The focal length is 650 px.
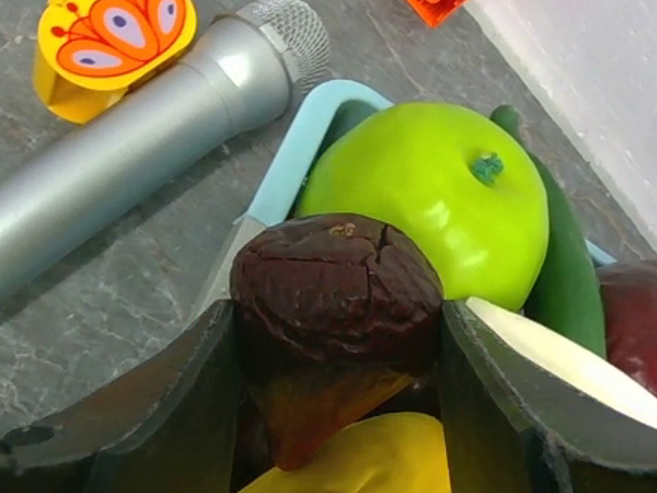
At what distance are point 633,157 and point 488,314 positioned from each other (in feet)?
0.995

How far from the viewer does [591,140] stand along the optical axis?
413 millimetres

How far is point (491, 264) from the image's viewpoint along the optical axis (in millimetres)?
177

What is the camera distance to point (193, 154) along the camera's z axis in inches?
9.88

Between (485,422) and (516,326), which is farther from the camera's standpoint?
(516,326)

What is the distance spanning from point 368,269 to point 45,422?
71 millimetres

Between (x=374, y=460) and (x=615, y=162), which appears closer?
(x=374, y=460)

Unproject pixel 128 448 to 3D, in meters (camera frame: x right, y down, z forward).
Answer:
(-0.021, 0.021, 0.069)

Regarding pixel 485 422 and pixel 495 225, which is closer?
pixel 485 422

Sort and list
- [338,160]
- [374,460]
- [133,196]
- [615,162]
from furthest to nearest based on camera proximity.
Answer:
[615,162], [133,196], [338,160], [374,460]

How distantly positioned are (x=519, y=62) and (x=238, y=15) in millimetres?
214

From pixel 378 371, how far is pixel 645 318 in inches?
4.38

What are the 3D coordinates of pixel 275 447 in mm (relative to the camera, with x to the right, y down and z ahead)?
(-12, 45, 148)

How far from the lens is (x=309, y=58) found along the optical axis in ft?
0.873

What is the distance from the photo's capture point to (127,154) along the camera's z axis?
0.755 ft

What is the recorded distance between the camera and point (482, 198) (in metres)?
0.179

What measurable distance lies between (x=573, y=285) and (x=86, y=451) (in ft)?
0.533

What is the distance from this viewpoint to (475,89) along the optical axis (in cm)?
37.1

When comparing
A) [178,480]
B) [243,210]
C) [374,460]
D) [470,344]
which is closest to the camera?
[178,480]

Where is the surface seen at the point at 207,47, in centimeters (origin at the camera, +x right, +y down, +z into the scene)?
(-4.6, -7.6, 25.1)

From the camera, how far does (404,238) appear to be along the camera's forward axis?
145 mm

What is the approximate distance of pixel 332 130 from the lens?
22.0cm

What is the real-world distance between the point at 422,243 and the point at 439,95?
0.203m
